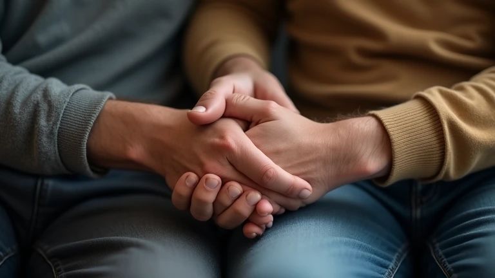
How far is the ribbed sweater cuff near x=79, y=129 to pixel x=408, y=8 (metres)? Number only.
0.373
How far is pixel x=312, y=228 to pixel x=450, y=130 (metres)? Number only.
0.162
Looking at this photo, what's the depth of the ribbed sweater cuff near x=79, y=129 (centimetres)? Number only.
80.1
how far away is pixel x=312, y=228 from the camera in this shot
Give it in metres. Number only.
0.773
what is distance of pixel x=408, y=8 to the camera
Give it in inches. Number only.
34.6
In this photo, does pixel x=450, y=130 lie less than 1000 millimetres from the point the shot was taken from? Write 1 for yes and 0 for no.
1
